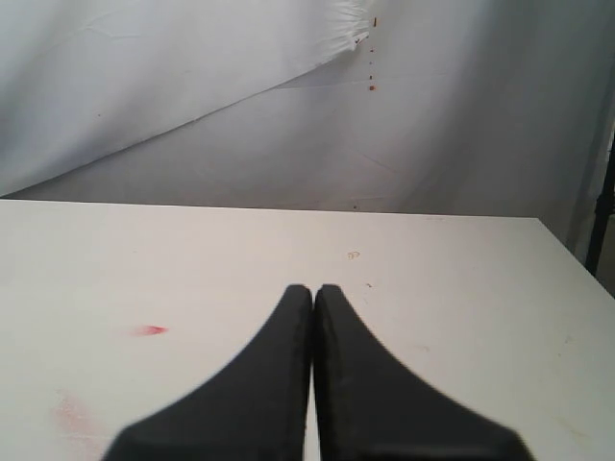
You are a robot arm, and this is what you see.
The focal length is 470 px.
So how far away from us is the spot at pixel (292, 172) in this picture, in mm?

1000 millimetres

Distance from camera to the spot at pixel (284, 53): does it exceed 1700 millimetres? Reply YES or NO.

NO

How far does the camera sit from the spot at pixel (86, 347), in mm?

433 millimetres

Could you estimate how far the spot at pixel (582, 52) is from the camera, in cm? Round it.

89 centimetres

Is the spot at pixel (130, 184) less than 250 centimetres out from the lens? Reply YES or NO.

YES

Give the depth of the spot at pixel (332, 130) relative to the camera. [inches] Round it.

38 inches

